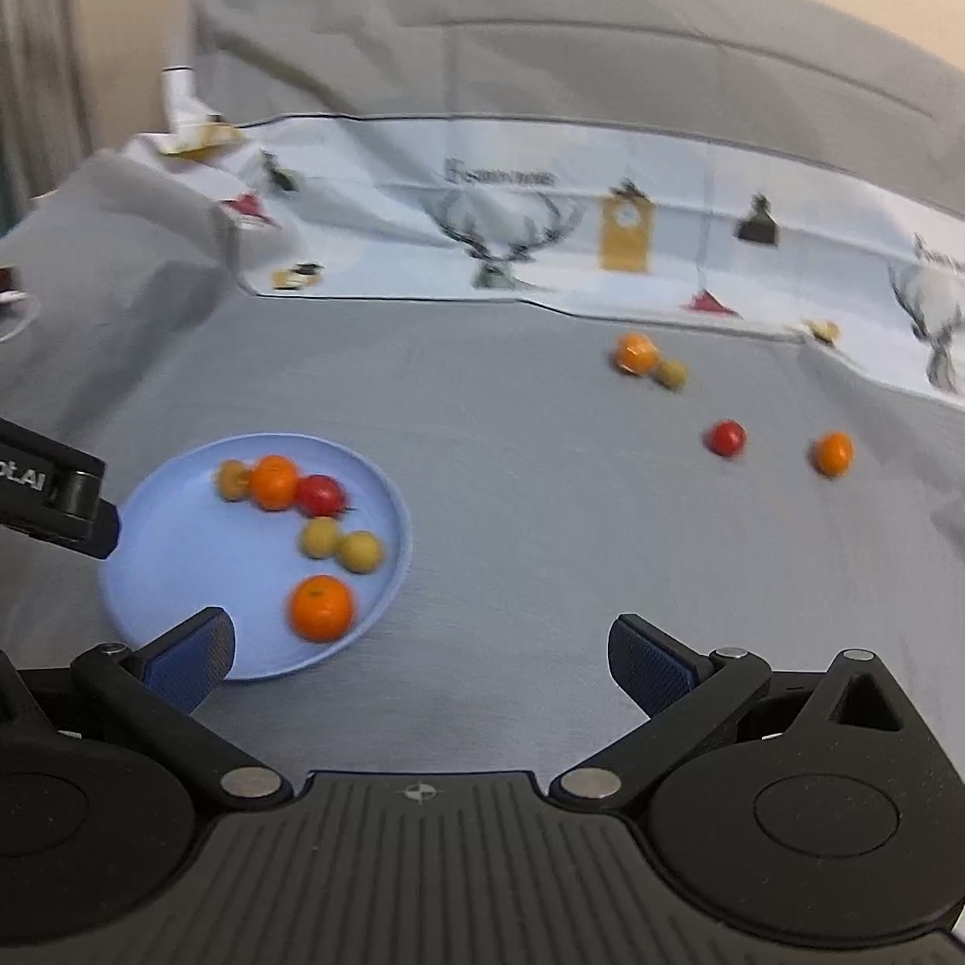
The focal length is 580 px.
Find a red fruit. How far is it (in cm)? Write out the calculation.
Position in the image: (318, 496)
Edge pixels: (295, 495), (345, 495)
Size in the image = 345 − 295 = 50 px
Actual size ≈ 3.4 cm
Distance from the camera = focal length × actual size ÷ size in the image = 580 × 3.4 ÷ 50 = 39.4 cm
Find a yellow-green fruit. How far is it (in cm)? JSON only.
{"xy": [360, 552], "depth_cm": 34.0}
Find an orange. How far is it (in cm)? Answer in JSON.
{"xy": [322, 604], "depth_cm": 30.2}
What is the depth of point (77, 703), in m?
0.076
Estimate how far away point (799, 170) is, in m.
0.498
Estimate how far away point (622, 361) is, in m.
0.499
